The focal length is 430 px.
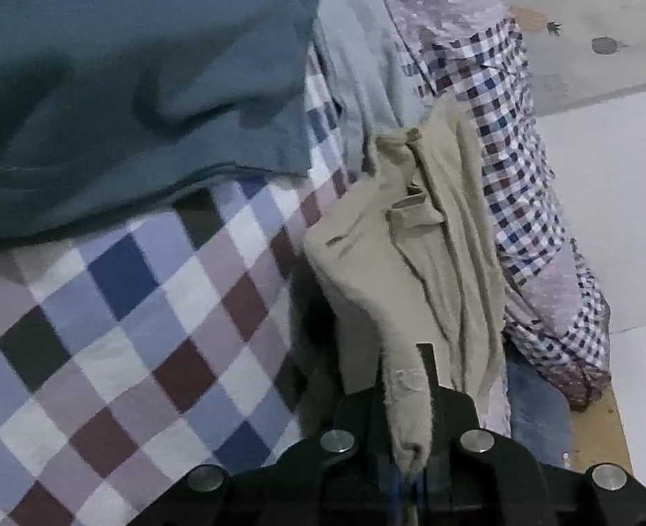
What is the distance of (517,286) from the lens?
1.07m

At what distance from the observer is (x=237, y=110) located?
0.645 ft

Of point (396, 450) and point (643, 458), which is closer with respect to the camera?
point (396, 450)

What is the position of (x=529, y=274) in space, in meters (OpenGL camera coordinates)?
(0.550, -0.034, -1.044)

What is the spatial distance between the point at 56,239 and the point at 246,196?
0.353 feet

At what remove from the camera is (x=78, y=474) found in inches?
5.58

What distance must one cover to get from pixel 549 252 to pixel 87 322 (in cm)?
113.1

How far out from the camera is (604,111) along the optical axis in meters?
1.16

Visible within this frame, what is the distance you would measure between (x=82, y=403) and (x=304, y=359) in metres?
0.13

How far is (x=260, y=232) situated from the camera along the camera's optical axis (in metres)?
0.23

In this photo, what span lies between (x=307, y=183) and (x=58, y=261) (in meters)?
0.17

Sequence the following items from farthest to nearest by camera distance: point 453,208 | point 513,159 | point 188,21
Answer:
point 513,159, point 453,208, point 188,21

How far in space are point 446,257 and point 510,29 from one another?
0.80 m

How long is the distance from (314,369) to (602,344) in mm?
1355

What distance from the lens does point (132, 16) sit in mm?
114

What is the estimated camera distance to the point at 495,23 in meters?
0.79

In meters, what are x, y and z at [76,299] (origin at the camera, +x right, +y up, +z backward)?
(-0.096, -0.015, -0.143)

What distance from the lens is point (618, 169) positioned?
4.083 ft

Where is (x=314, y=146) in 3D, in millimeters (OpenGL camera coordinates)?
(-8, 80, -289)

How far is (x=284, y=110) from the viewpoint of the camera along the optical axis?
24.7 cm

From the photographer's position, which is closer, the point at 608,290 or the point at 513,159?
the point at 513,159

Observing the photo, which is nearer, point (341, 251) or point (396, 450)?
point (396, 450)

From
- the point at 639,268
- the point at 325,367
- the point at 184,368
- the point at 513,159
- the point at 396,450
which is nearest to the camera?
the point at 396,450
